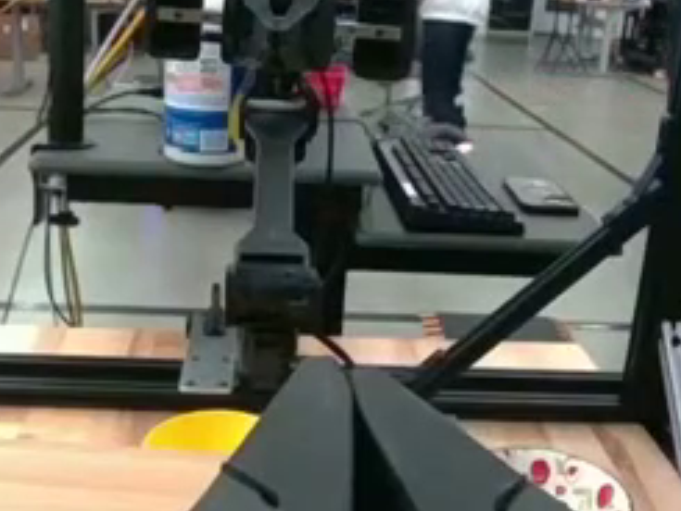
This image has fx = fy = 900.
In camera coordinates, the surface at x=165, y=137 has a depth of 114 cm.
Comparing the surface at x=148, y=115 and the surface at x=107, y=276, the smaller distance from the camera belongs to the surface at x=148, y=115.
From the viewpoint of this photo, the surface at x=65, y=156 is 114 cm away.
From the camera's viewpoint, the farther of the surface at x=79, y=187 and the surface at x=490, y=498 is the surface at x=79, y=187.
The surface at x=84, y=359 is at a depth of 90 cm.
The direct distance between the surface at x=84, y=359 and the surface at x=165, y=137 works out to 35 cm.
